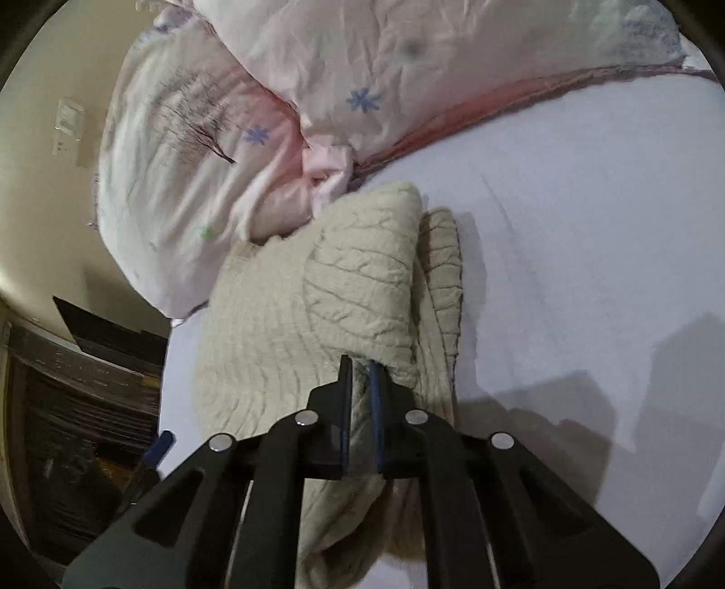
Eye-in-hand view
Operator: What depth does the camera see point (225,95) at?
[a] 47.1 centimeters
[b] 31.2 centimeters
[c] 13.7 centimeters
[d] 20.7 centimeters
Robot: d
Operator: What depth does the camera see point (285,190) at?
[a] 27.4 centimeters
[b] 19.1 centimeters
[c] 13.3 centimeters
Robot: a
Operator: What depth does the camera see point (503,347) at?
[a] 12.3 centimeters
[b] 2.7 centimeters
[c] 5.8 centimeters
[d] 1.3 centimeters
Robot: a
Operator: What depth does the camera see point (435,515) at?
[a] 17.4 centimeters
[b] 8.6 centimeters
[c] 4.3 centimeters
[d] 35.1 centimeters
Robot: c
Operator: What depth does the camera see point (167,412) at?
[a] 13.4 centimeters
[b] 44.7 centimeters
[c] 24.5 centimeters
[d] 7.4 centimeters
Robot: b
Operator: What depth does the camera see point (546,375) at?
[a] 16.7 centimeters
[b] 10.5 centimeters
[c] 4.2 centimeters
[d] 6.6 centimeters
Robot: b
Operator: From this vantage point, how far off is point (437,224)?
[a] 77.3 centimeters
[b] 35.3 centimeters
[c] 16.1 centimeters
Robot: c
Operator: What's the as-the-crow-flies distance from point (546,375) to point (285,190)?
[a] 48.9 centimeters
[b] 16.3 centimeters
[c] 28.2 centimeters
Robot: c
